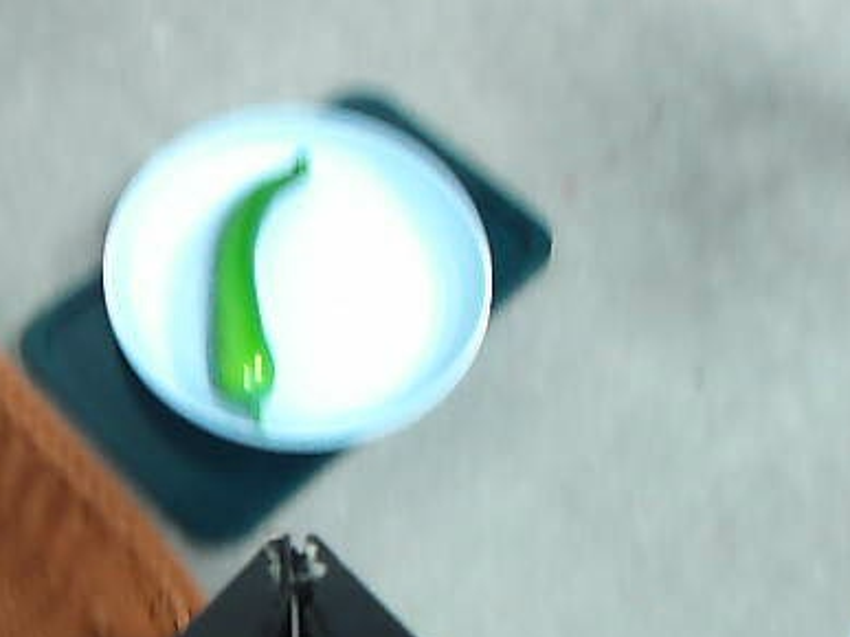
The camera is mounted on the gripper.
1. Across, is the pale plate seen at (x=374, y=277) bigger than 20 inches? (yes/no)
no
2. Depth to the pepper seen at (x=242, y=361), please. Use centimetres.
about 49.6 centimetres
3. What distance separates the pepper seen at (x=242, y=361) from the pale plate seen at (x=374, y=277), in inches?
about 3.9 inches
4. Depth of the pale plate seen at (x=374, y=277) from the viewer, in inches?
about 21.7 inches
